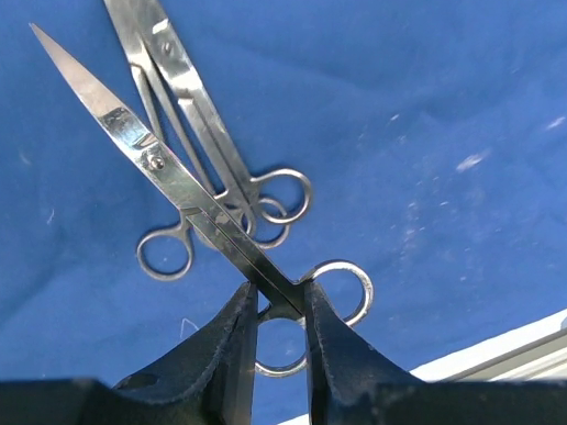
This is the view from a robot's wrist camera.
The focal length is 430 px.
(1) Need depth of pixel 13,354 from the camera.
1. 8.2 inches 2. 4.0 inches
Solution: 1
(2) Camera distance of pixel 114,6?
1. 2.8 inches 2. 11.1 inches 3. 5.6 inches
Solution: 3
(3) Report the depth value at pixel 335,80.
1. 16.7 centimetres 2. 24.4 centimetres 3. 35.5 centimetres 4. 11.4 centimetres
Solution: 1
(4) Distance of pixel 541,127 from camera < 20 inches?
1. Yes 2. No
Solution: 1
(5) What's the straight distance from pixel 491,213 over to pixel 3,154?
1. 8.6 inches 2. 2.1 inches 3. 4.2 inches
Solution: 1
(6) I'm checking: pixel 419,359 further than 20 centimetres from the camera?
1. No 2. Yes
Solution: 2
